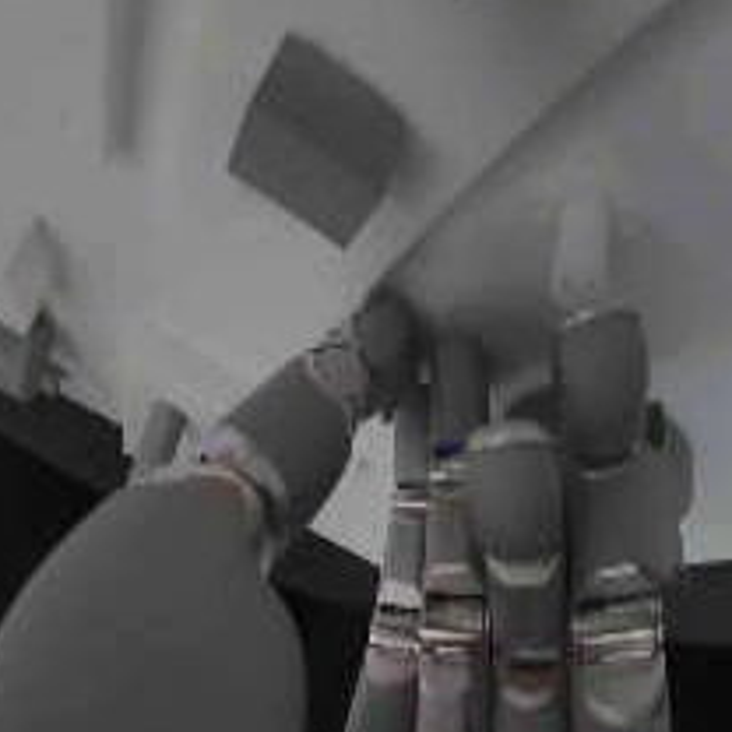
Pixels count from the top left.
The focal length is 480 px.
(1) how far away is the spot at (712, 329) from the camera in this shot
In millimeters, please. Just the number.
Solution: 88
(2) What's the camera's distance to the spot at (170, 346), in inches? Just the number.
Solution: 6.6
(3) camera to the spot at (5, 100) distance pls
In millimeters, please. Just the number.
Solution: 90
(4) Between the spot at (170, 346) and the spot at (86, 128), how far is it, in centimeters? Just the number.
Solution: 8.4
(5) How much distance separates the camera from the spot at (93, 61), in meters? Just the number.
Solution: 0.079
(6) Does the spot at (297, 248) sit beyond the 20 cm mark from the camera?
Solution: no
